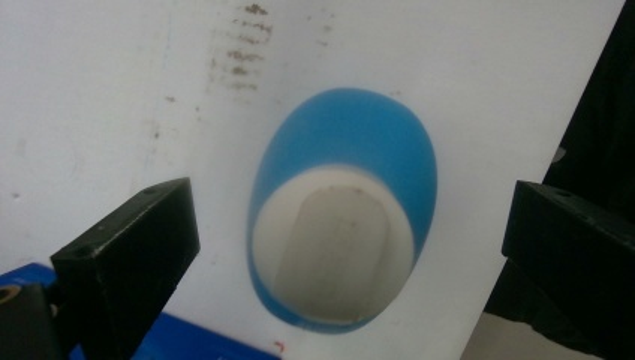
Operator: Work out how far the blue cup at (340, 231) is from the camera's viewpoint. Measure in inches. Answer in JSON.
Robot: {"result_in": 2.3}
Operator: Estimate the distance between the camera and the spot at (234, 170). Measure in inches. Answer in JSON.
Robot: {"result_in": 10.3}
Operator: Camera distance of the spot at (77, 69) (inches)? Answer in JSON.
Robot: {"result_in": 10.3}
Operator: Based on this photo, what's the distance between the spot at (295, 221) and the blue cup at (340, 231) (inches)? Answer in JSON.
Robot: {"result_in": 0.3}
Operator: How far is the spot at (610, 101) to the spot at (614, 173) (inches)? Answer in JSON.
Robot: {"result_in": 3.1}
